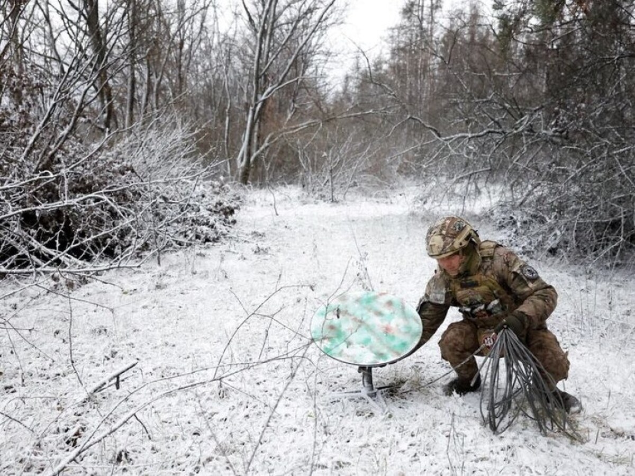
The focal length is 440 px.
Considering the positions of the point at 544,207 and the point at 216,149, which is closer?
the point at 544,207

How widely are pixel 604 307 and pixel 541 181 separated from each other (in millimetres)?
1888

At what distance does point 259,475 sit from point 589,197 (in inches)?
200

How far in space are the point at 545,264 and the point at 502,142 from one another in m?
1.95

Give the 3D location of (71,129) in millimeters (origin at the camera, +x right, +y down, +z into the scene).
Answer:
(-2550, -1123, 4602)

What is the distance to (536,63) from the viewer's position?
5.80m

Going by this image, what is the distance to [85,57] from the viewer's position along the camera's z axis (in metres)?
4.22

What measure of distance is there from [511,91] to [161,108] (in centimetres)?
511

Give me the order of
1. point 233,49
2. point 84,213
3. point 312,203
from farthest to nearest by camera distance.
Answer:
point 233,49, point 312,203, point 84,213

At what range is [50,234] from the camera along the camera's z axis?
5.42m

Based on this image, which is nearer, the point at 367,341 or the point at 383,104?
the point at 367,341

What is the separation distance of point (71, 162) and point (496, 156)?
20.6 ft

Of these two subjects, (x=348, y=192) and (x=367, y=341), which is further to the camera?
(x=348, y=192)

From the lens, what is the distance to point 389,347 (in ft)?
8.26

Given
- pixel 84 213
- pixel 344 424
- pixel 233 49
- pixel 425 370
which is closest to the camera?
pixel 344 424

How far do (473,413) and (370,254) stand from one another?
153 inches

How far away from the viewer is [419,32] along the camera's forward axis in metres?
11.4

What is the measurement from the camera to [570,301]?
462 cm

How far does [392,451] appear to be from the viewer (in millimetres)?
2277

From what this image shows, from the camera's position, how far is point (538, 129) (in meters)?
6.20

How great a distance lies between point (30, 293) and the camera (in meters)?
4.50

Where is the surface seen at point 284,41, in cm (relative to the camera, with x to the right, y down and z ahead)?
(-100, -596, 1346)

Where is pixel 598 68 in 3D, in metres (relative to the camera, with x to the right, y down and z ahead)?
(3.14, -1.90, 4.96)
